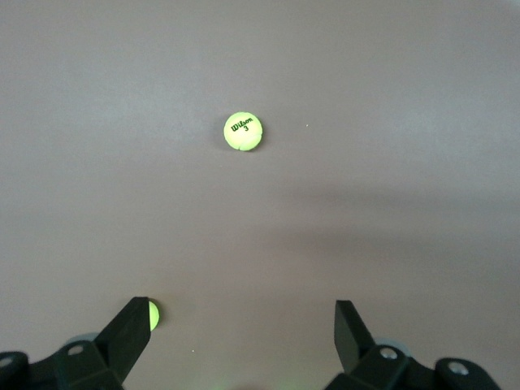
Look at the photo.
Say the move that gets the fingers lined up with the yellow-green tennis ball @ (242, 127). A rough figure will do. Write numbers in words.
Left by three centimetres; up by fifteen centimetres.
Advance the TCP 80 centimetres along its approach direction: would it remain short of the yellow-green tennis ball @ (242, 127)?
No.
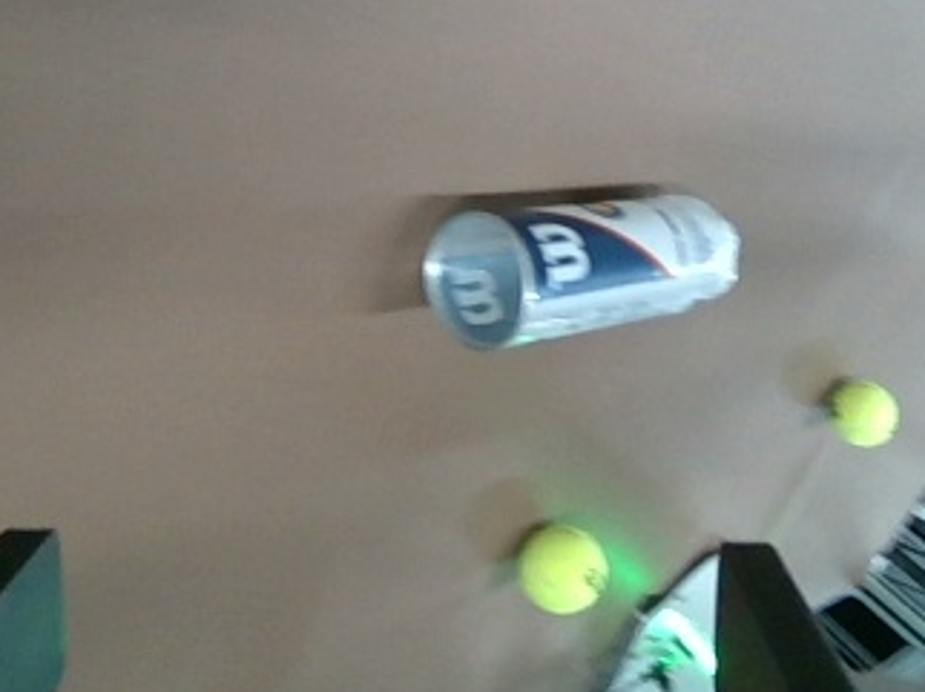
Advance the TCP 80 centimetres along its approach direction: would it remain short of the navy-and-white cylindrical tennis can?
No.
